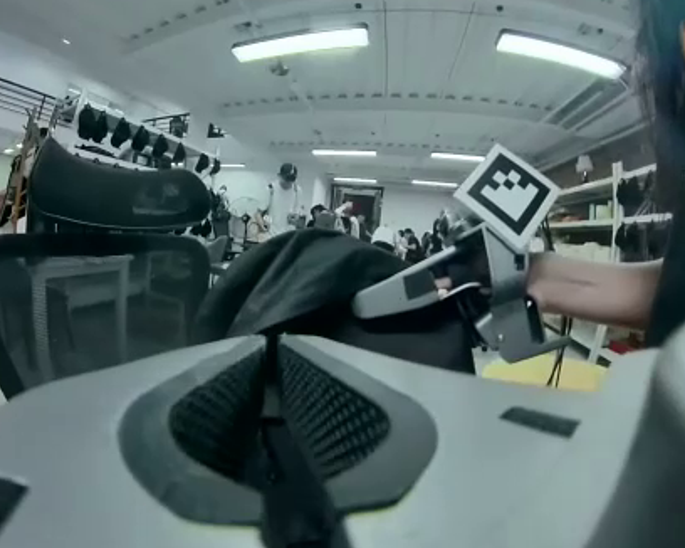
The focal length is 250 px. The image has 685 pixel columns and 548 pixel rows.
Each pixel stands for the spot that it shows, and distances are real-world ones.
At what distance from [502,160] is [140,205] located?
50.0 cm

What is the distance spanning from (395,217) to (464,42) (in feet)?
12.52

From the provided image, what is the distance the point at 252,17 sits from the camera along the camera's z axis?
1.23m

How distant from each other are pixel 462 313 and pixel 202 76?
3.67 meters

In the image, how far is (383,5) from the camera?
1.36 m

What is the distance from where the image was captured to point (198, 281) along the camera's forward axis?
1.894 feet

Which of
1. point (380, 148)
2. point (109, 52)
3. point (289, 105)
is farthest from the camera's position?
point (380, 148)

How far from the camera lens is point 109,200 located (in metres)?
0.27

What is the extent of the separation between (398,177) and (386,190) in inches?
19.81

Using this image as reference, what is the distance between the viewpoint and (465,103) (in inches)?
113.14

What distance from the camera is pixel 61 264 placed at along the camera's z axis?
0.26 metres

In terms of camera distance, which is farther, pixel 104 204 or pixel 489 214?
pixel 104 204

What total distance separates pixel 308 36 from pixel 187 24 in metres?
1.16

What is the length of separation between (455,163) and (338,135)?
241.5cm

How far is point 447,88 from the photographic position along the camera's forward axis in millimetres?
2586

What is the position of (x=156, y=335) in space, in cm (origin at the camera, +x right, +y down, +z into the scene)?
(-38.7, 15.4, 45.9)

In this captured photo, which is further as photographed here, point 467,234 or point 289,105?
point 289,105

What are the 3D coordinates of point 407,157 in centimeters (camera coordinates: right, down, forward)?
(127.9, -208.6, 445.1)

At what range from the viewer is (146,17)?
3.485 feet

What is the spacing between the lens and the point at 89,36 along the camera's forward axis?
950 millimetres

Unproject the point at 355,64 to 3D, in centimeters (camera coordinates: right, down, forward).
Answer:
(27.0, -221.8, 221.2)

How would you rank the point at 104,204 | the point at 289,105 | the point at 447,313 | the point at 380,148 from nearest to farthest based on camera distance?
the point at 447,313
the point at 104,204
the point at 289,105
the point at 380,148

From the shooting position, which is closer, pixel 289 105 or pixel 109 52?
pixel 109 52
